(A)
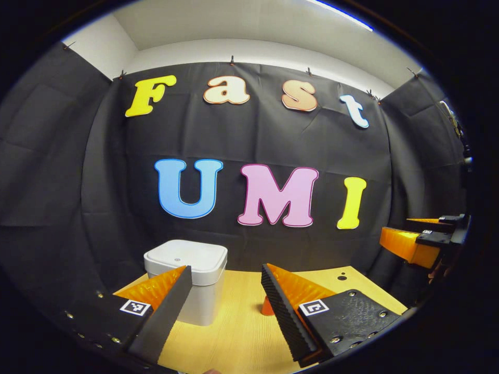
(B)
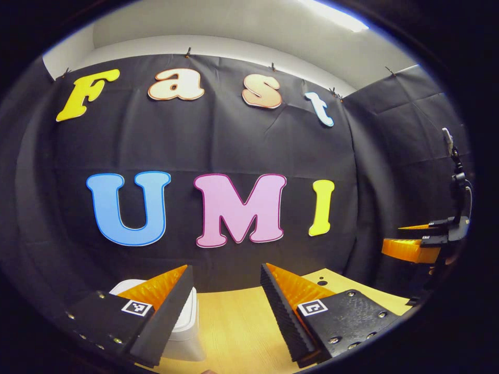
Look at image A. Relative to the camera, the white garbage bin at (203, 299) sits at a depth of thirty-four centimetres.
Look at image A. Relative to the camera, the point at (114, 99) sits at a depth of sixty-five centimetres.
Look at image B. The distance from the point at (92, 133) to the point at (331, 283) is one hundred thirty-eight centimetres.
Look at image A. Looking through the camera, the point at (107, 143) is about sixty-six centimetres away.
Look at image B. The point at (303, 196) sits seventy-three centimetres from the camera.
